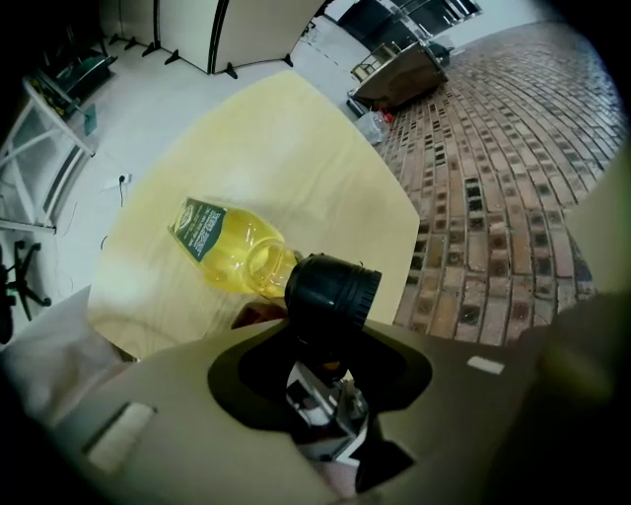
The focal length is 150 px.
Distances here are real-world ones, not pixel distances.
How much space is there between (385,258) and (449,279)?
19.3 cm

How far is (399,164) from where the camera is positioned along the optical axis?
738 mm

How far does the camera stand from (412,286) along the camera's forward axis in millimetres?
395

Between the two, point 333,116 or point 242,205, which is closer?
point 242,205

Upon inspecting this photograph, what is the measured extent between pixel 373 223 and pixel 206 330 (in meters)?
0.37

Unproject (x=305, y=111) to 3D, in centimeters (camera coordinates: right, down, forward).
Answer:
(-2.5, -27.4, 23.4)

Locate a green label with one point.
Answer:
[196,228]

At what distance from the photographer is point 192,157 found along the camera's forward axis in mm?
147

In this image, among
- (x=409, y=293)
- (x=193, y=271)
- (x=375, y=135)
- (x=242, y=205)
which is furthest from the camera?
(x=375, y=135)

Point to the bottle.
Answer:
(228, 249)

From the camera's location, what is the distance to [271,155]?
0.20 m

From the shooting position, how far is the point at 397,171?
0.72 m

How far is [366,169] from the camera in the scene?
0.32 m

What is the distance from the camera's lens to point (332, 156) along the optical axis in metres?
0.27

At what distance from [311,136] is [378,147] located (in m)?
1.20

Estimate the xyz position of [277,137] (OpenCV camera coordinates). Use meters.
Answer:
(-0.066, -0.185, 0.209)

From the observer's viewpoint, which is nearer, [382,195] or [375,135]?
[382,195]

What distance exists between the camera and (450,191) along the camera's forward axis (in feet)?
1.37

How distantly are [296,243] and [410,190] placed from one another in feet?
2.06
